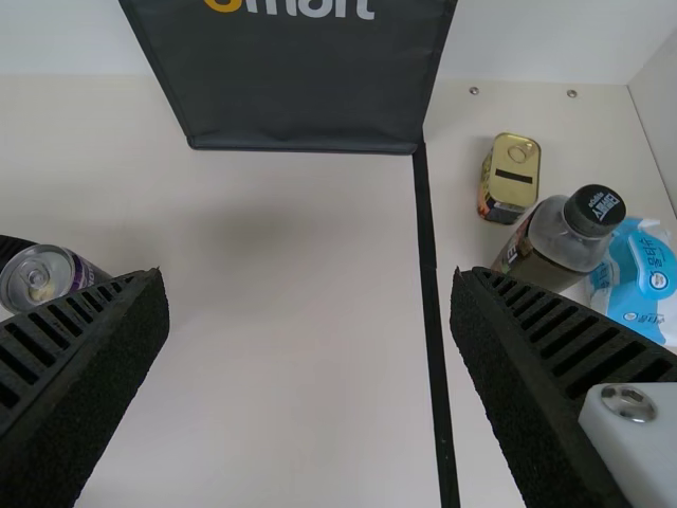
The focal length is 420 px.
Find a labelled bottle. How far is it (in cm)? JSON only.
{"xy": [557, 246], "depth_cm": 34.2}
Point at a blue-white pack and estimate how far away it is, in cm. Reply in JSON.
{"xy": [630, 288], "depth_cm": 40.7}
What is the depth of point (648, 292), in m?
0.402
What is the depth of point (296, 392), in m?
0.415
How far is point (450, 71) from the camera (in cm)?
58.0
